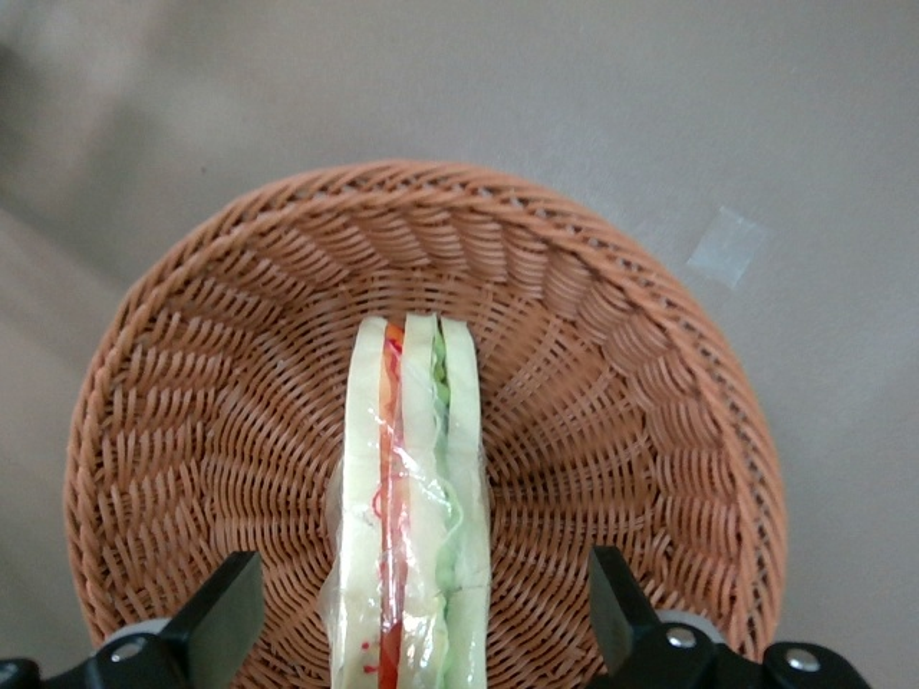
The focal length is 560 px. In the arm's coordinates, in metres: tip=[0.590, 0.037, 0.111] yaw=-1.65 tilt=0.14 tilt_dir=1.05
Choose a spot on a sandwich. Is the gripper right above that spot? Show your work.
Sandwich: pixel (409, 503)
Spot straight below the gripper: (435, 503)
Error right in the picture ≈ -0.008 m
Error up in the picture ≈ 0.000 m
Picture right, in the arm's axes = (cos(yaw), sin(yaw)) = (cos(-1.65), sin(-1.65)) = (-0.079, -0.997)
Picture up, in the arm's axes = (-sin(yaw), cos(yaw)) = (0.997, -0.079)
Move = error right × picture right + error up × picture up = -0.008 × (-0.079, -0.997) + 0.000 × (0.997, -0.079) = (0.001, 0.008) m
New position = tip + move = (0.590, 0.037) + (0.001, 0.008) = (0.591, 0.045) m
Distance to move = √(0.001² + 0.008²) = 0.008 m
Lined up (within 0.02 m)? 0.008 < 0.02, so yes
